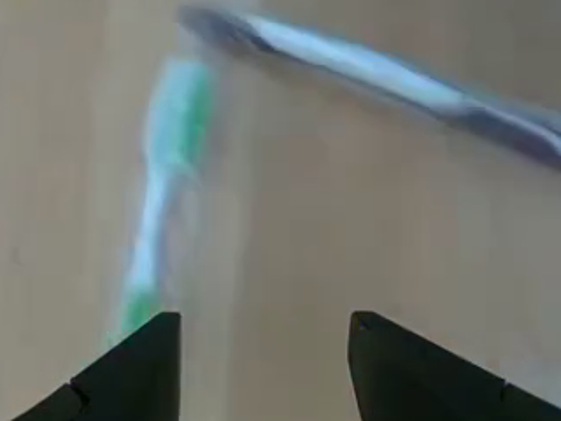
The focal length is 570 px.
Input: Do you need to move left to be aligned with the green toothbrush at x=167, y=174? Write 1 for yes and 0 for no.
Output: 1
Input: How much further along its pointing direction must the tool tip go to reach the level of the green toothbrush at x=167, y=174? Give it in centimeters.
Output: About 5.9 centimeters
